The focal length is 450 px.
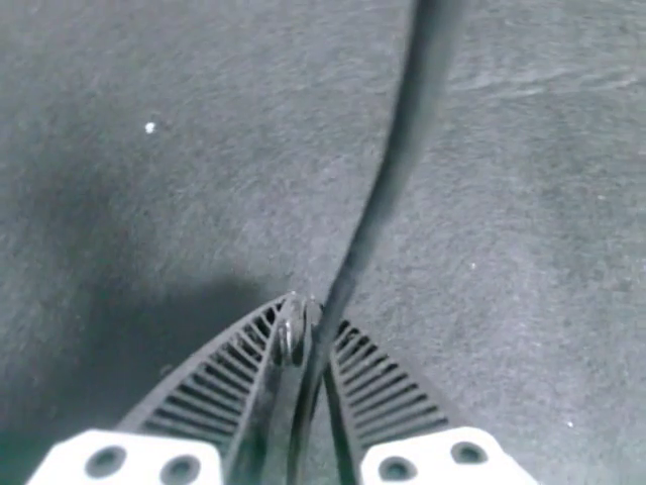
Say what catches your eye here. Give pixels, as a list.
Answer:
- black cable (393, 172)

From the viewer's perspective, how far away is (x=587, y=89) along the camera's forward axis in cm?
19.1

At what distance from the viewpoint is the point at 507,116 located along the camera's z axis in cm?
18.6

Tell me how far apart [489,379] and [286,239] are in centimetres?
8.6

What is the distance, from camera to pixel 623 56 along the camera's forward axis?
0.196m

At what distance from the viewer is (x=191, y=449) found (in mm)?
73

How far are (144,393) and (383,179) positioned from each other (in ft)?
0.374

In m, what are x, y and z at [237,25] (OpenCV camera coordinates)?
(-0.042, -0.096, 0.202)

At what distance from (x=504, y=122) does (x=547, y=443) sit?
11.9 cm

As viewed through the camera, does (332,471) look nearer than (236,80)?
Yes

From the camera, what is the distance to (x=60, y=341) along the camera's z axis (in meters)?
0.157

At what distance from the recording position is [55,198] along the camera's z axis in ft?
0.575

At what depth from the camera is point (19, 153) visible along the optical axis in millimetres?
182

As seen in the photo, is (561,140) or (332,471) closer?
(332,471)

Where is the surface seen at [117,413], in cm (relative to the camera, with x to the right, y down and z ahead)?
(-7.1, 5.6, 14.9)

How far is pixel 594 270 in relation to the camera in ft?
0.543

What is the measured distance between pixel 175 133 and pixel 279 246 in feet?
0.212

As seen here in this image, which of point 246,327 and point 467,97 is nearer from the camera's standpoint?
point 246,327
